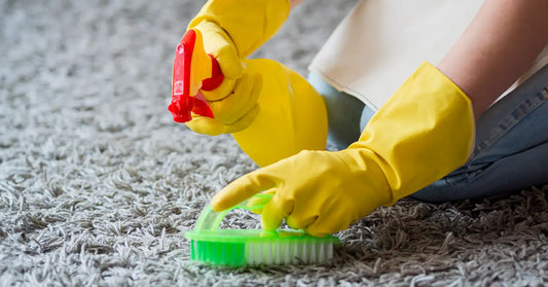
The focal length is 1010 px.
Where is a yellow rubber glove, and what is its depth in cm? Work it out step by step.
Pixel: (368, 162)
Edge pixels: (214, 209), (471, 108)
Size in the image = √((471 - 214)² + (209 - 108)²) = 276 px
True size ≈ 26.9 cm
Depth = focal length × true size / size in the image = 1010 × 26.9 / 276 = 98.4 cm
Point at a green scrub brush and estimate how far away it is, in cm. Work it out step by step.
Pixel: (253, 243)
Edge pixels: (185, 237), (331, 251)
Size in the image = √((331 - 185)² + (251 - 237)²) = 147 px
True size ≈ 14.2 cm
Depth = focal length × true size / size in the image = 1010 × 14.2 / 147 = 97.6 cm
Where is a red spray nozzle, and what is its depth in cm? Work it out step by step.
Pixel: (192, 78)
Edge pixels: (188, 120), (197, 30)
Size in the image = √((197 - 188)² + (120 - 30)²) = 90 px
True size ≈ 9.4 cm
Depth = focal length × true size / size in the image = 1010 × 9.4 / 90 = 105.5 cm
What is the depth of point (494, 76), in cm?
99.7
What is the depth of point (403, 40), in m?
1.188
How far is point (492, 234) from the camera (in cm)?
103.3
